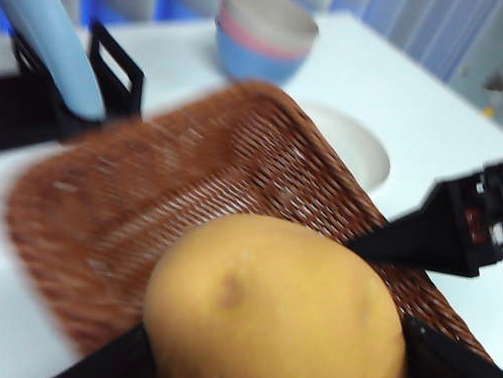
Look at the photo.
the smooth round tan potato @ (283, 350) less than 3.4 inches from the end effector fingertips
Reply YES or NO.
YES.

